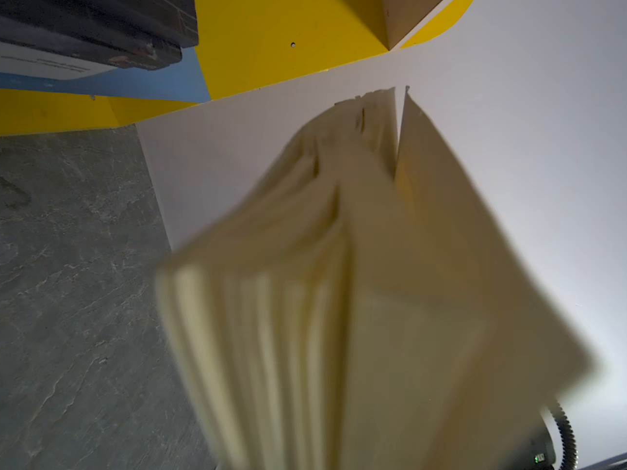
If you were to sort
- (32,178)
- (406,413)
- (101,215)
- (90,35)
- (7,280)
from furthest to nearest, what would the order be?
1. (101,215)
2. (32,178)
3. (7,280)
4. (90,35)
5. (406,413)

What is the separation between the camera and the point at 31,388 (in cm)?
30.2

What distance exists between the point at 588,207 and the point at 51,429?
80.5cm

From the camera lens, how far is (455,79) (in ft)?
1.820

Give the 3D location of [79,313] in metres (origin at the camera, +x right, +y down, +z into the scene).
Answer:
(-0.239, 0.076, 0.364)

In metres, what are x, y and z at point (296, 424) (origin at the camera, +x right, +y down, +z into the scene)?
(-0.004, 0.041, 0.076)

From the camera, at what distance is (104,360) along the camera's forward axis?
0.379 meters

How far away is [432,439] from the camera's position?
0.071 m

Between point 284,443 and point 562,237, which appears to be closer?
point 284,443

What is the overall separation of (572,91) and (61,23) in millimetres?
712

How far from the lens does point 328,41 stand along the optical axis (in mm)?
434

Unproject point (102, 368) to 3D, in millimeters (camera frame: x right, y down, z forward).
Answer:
(-224, 134, 375)

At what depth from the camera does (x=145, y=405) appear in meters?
0.420

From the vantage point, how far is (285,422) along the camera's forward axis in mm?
77

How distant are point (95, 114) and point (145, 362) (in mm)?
298

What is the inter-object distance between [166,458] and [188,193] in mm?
356

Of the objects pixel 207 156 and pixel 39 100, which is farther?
pixel 207 156

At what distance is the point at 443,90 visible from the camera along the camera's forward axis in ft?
1.832

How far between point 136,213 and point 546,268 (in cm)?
69.8

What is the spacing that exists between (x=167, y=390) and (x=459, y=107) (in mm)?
622

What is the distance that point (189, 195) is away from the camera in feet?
1.857

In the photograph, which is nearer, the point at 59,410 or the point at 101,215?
the point at 59,410

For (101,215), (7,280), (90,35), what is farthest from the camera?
(101,215)
